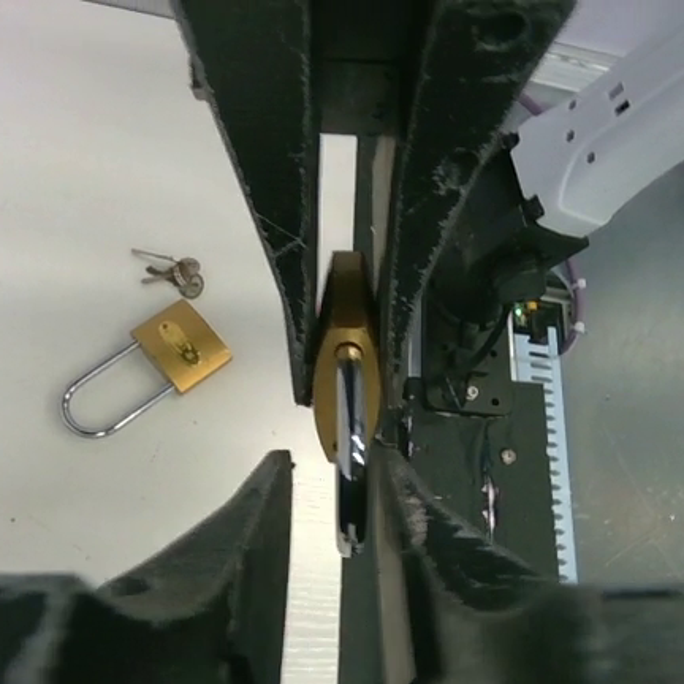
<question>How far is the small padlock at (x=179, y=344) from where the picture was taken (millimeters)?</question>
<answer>422</answer>
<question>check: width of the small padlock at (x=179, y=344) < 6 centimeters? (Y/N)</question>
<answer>Y</answer>
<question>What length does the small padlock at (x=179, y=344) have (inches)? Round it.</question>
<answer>4</answer>
